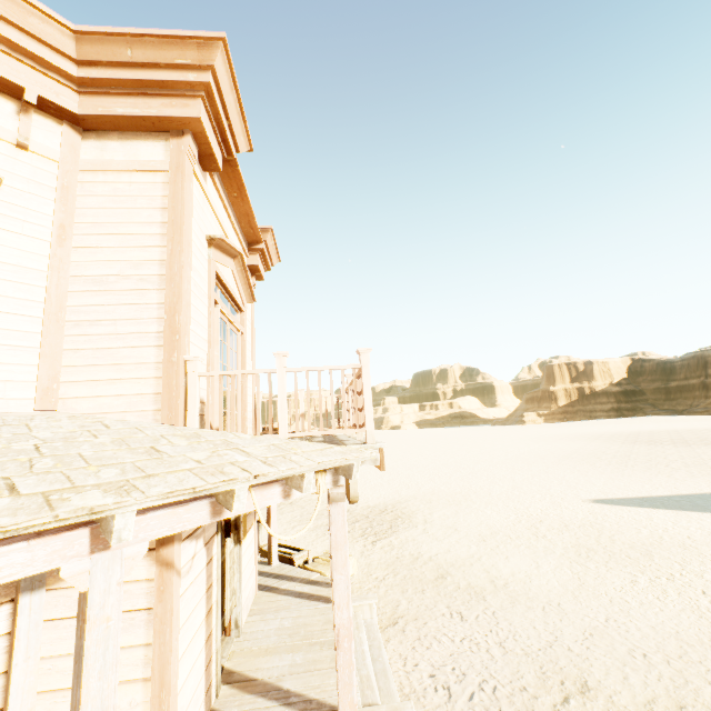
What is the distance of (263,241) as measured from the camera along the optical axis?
25.5ft

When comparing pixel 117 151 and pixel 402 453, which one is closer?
pixel 117 151

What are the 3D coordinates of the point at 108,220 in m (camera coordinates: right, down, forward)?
(-2.75, -1.50, 3.95)

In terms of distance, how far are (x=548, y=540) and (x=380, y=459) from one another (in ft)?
30.6

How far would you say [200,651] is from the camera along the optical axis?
398cm

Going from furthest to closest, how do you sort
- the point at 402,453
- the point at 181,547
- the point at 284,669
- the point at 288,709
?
the point at 402,453
the point at 284,669
the point at 288,709
the point at 181,547

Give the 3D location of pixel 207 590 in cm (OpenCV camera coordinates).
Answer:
(-179, 284, 429)

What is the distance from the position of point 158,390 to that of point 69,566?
1951 millimetres

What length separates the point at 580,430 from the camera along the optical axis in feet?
189

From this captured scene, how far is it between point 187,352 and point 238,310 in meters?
3.24

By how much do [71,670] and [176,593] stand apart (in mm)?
998

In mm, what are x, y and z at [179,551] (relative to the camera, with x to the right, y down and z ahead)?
(-1722, 1918, 3477)

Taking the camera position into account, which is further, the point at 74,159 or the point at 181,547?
the point at 74,159

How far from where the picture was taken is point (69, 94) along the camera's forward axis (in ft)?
12.8

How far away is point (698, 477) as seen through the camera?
17.2 metres

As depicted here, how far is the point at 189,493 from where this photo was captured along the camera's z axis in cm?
221

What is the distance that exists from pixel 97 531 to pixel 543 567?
9661mm

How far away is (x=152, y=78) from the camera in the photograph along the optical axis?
12.9 feet

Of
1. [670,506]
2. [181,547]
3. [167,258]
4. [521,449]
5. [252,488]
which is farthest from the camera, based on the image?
[521,449]

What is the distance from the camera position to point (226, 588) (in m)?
5.18

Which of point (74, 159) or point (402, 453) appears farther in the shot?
point (402, 453)

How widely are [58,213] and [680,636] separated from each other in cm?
1044

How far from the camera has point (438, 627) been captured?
6.34 metres
